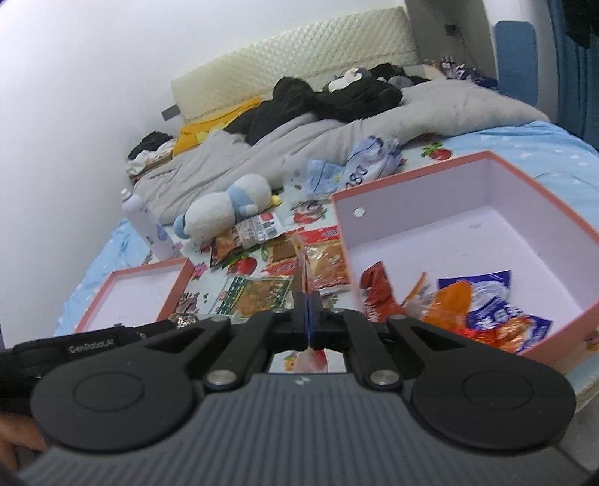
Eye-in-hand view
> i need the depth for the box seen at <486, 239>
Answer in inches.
About 16.1 in.
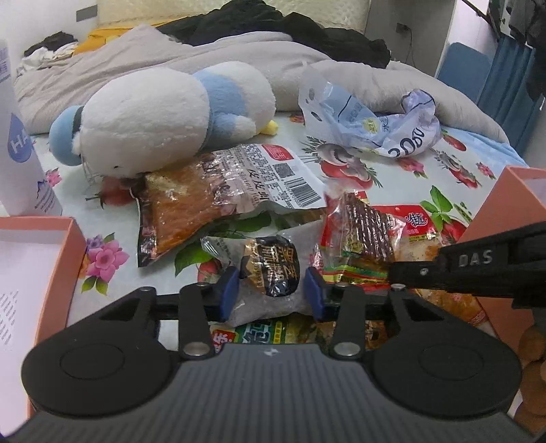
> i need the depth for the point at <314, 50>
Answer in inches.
About 19.8 in.
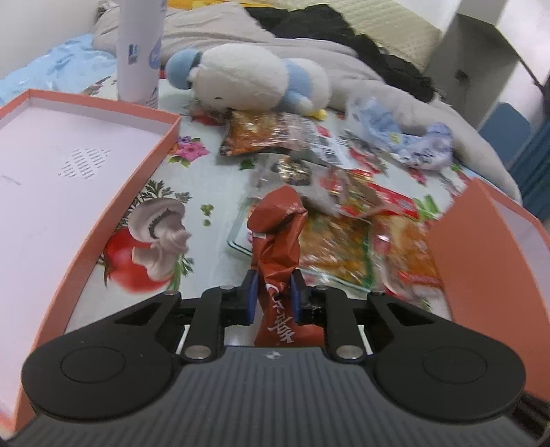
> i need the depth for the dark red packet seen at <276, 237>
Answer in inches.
About 6.6 in.
